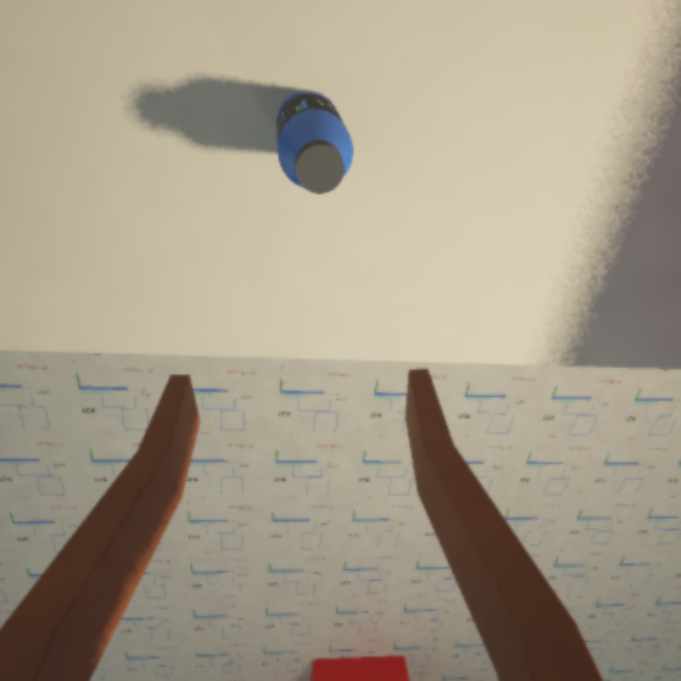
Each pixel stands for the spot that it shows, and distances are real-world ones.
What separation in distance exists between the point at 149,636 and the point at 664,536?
218.3 centimetres

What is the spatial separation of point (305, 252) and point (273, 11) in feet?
0.64

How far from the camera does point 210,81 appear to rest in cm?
41.9

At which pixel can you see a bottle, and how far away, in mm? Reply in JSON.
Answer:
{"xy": [312, 142], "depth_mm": 332}

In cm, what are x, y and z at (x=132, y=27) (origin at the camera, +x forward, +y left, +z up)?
(39.3, 15.3, 23.0)

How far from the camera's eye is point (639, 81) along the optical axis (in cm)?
45.5

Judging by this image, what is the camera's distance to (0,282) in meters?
0.49

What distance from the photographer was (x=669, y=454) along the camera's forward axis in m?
2.05

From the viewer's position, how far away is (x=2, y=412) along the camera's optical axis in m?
1.63

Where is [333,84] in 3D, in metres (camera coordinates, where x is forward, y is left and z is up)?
(0.430, 0.006, 0.202)

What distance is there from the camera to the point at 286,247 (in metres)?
0.50

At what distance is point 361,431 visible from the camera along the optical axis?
1.83 metres

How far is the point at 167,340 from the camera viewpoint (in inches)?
21.31
